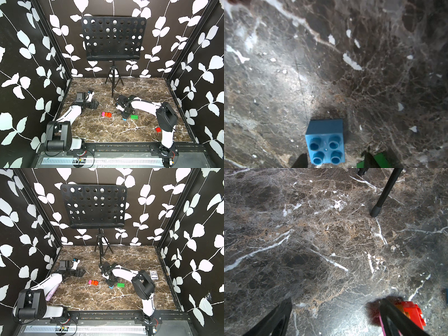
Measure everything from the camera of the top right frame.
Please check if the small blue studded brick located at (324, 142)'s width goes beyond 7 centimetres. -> No
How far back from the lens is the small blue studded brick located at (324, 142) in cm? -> 10.4 centimetres
